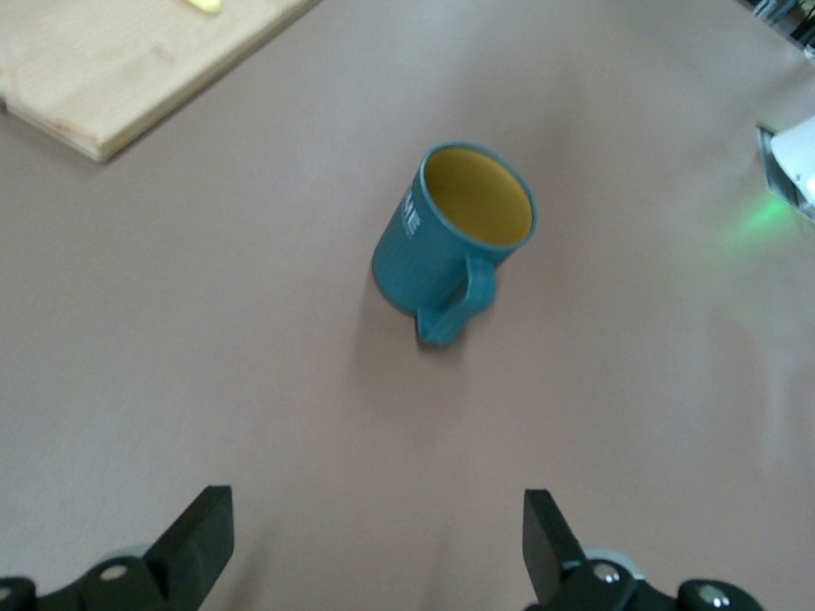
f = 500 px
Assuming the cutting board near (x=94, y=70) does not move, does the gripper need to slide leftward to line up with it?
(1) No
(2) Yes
2
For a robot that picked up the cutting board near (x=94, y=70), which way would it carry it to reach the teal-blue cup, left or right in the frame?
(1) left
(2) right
2
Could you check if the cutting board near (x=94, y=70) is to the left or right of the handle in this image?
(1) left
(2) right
1
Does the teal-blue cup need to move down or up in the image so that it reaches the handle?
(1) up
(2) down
2
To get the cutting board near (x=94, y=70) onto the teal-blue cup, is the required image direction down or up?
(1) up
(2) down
2
